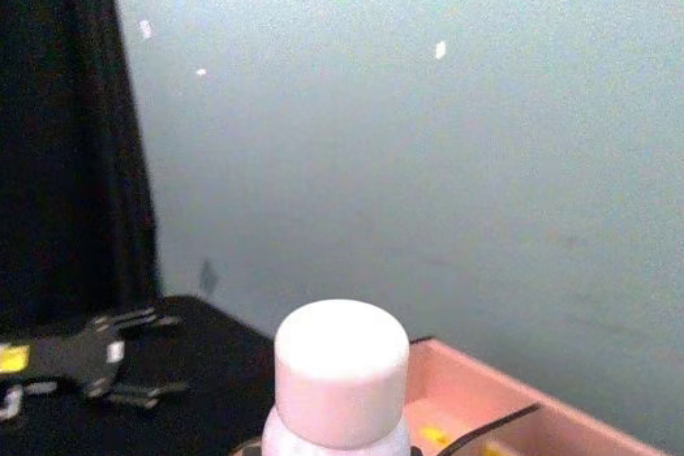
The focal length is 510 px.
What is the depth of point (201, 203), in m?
0.847
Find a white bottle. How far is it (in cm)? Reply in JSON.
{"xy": [335, 441], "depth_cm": 11.8}
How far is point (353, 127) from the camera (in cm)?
53.2
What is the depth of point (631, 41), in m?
0.317
